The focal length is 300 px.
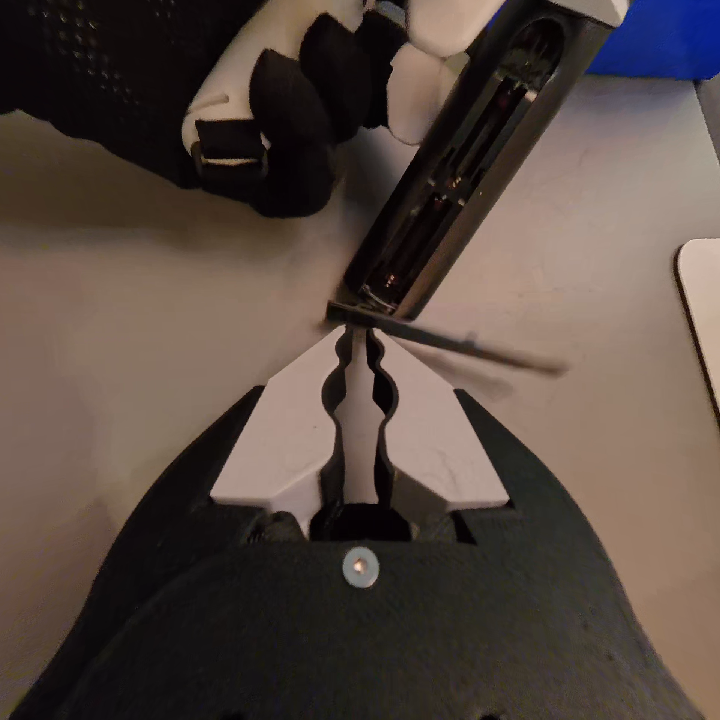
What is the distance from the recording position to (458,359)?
0.581ft

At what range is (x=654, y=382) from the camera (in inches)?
8.41

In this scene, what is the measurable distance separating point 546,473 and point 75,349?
17.9 centimetres

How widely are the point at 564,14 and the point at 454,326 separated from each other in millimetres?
125

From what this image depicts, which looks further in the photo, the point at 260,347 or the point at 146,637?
the point at 260,347

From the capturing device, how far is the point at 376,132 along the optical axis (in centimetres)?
18.7

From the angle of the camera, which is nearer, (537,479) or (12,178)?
(537,479)

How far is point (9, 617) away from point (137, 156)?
6.98 inches

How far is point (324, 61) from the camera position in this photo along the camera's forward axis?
108mm

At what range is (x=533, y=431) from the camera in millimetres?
182

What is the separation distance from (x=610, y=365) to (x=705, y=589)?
15.7cm

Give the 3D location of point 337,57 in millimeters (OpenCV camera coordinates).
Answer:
(-8, -108, 108)

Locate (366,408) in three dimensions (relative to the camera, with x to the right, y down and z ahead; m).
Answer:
(0.003, 0.025, 0.159)

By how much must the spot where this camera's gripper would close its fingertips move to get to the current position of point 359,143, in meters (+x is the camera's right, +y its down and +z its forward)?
(-0.001, -0.116, 0.030)

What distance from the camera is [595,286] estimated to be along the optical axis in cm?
21.4

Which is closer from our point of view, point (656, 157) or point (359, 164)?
point (359, 164)

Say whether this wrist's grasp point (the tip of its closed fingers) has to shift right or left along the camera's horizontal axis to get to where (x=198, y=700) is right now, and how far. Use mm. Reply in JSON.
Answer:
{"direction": "left", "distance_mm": 20}

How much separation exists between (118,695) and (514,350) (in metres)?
0.20

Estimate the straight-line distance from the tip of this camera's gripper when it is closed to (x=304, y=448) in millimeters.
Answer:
87

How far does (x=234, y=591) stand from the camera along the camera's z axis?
0.153ft

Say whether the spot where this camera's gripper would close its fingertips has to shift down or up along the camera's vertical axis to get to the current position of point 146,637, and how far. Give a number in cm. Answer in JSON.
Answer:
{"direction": "down", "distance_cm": 5.3}

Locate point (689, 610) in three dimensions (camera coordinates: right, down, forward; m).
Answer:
(0.209, 0.159, 0.191)

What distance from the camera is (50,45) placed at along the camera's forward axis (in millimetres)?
80

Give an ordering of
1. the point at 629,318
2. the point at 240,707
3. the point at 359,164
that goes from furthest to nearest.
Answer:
the point at 629,318, the point at 359,164, the point at 240,707

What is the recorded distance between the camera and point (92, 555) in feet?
0.40

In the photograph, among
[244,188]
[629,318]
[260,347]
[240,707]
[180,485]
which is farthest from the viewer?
[629,318]

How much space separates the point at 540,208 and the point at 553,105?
11.8 centimetres
